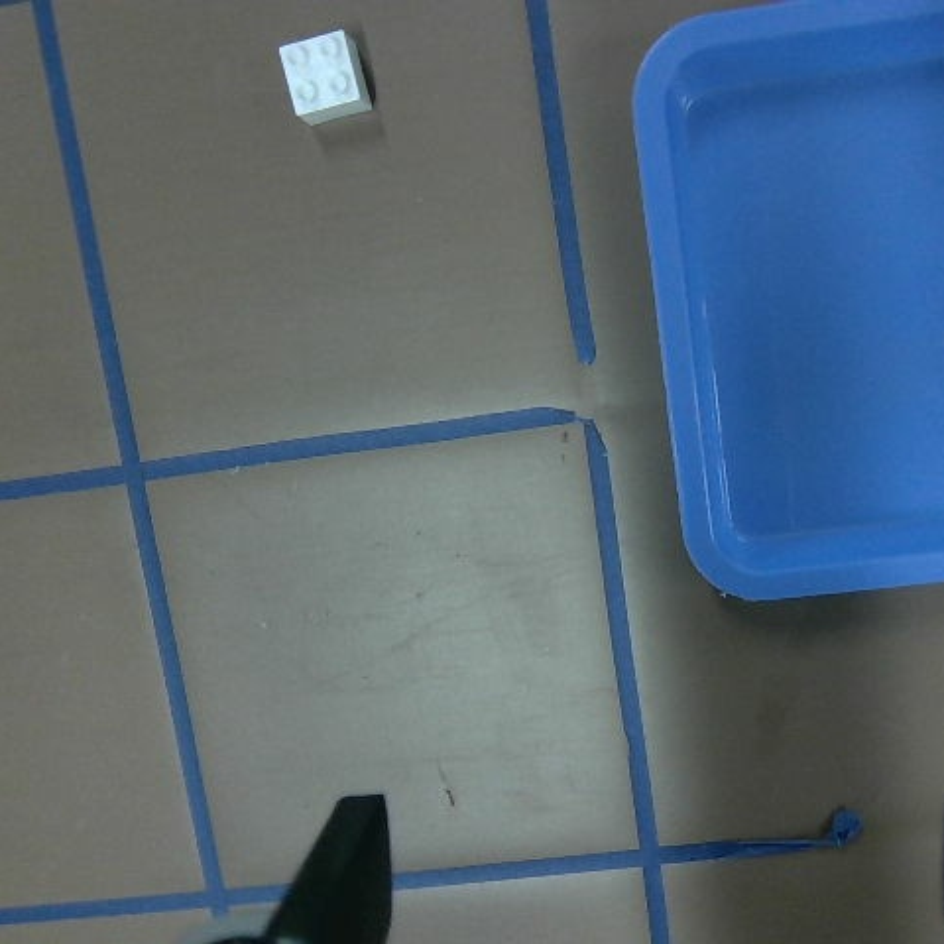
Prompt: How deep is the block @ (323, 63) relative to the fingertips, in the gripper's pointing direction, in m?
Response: Around 0.298 metres.

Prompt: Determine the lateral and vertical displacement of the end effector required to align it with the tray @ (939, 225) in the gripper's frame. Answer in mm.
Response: Right by 149 millimetres, up by 147 millimetres.

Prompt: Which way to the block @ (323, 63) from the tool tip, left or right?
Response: Left.

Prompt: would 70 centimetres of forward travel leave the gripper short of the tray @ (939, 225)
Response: No.

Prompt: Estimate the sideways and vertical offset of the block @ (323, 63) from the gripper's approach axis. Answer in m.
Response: Left by 0.145 metres, up by 0.224 metres.

